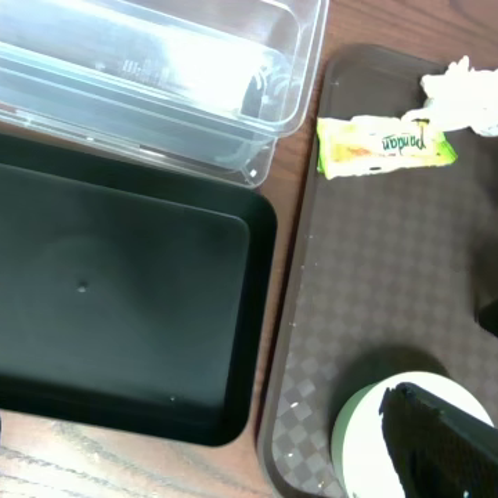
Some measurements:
> Relative to the gripper's fingertips, which is closer, the black tray at [68, 274] or the brown serving tray at [412, 249]?
the black tray
> Which lateral direction in the image, right or left, should the tissue at [471, 96] be shifted to align with the gripper?
left
> is the black tray at [68, 274] down or up from the tissue at [471, 96] in the frame
down
